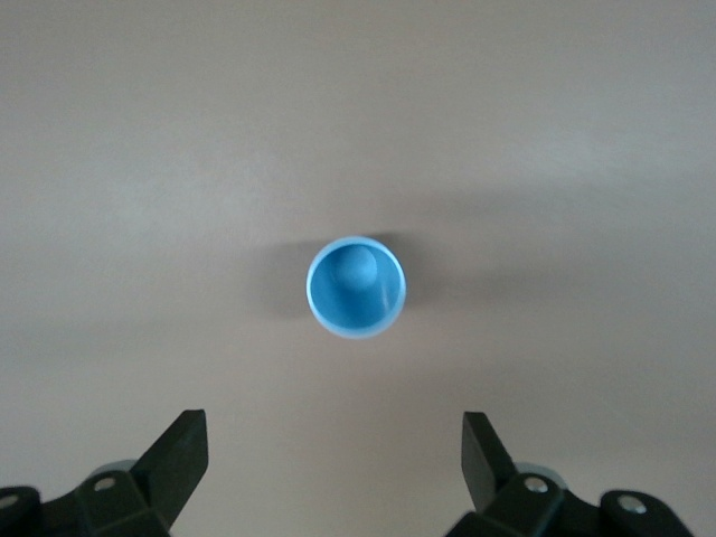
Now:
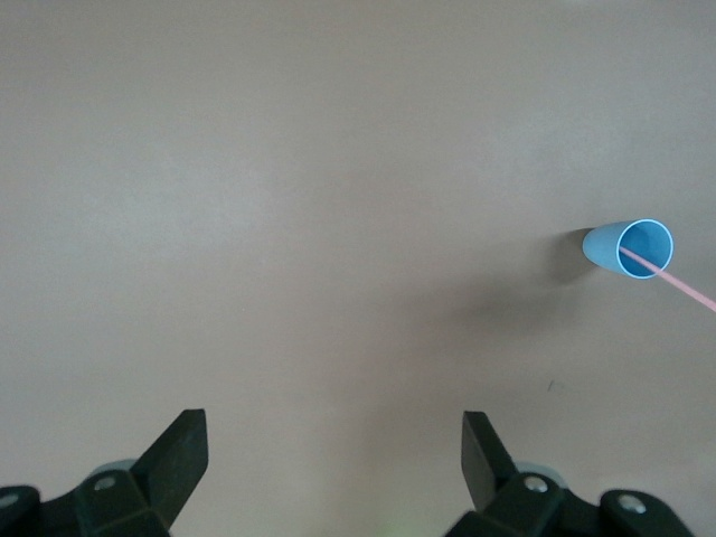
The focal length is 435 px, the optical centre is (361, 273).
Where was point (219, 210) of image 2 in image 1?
[205, 281]
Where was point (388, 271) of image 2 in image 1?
[440, 376]
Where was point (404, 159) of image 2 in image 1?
[476, 222]
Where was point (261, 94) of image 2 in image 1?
[273, 116]
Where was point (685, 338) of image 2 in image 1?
out of view
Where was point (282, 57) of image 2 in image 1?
[308, 62]
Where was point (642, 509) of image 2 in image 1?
on the gripper
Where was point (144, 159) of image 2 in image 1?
[98, 202]
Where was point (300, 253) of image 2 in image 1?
[318, 346]
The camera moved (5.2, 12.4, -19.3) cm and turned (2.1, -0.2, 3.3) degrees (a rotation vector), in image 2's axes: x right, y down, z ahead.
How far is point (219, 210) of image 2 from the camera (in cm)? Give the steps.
Match in image 1: (205, 281)
Lens distortion: small
Corrected for the turn = (205, 281) rotated by (-2.1, 0.2, -3.3) degrees = (208, 306)
Parallax in y = 306 - 210 = 96 px
Pixels from centre = 306 - 273 = 33 px
Depth = (focal length · move down - pixels from centre · move ahead) / parallax = (435 · 12.4 - 33 · (-19.3)) / 96 = (5394 - (-636.9)) / 96 = 6030.9 / 96 = 62.8 cm
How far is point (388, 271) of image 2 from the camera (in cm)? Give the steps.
Match in image 1: (440, 376)
Lens distortion: small
Corrected for the turn = (440, 376) rotated by (-2.1, 0.2, -3.3) degrees = (449, 388)
Parallax in y = 388 - 271 = 117 px
Pixels from centre = 388 - 273 = 115 px
Depth = (focal length · move down - pixels from centre · move ahead) / parallax = (435 · 12.4 - 115 · (-19.3)) / 117 = (5394 - (-2219.5)) / 117 = 7613.5 / 117 = 65.1 cm
